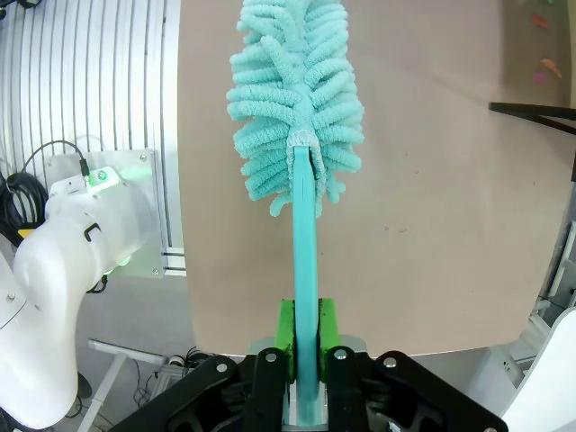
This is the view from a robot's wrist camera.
Prompt: What depth does the camera see pixel [107, 318] at?
A. 242 cm
B. 141 cm
Response: B. 141 cm

Prompt: What's the as-the-crow-flies distance from pixel [355, 370] to pixel [506, 222]?
A. 15 cm
B. 44 cm
C. 9 cm
D. 25 cm
Response: B. 44 cm

Prompt: Of pixel [355, 370] and pixel [496, 221], which sits deeper in the scene?
A. pixel [496, 221]
B. pixel [355, 370]
Response: A. pixel [496, 221]

